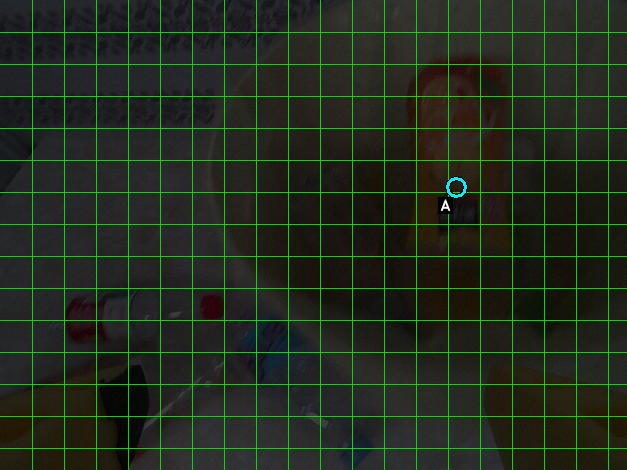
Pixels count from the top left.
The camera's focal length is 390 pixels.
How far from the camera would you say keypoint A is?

9 inches

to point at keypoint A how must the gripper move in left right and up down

3 inches to the right and 0 inches up

